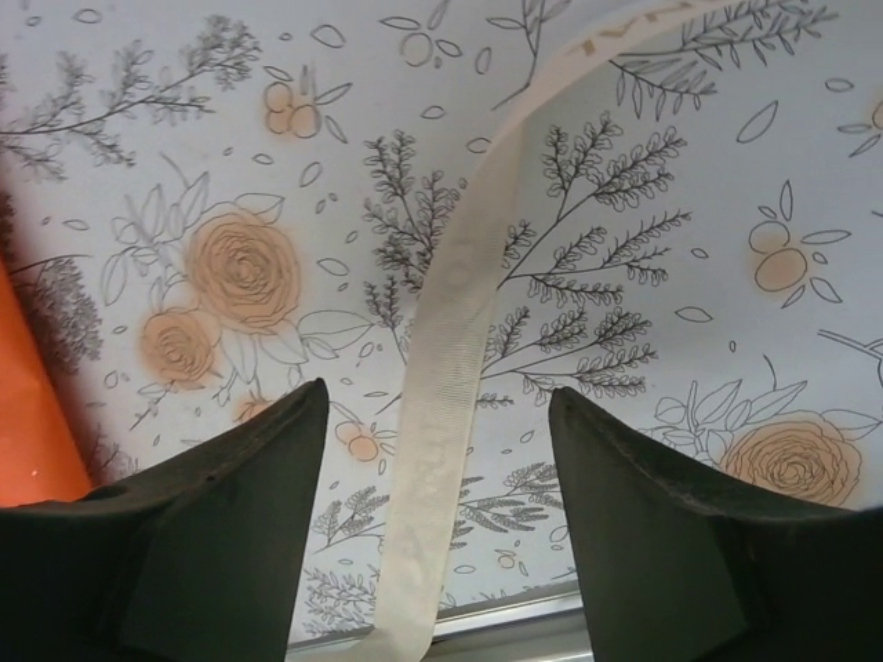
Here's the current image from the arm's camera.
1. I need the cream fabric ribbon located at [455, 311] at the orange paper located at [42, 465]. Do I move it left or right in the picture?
Left.
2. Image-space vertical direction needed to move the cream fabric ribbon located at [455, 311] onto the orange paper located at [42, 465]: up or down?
Down.
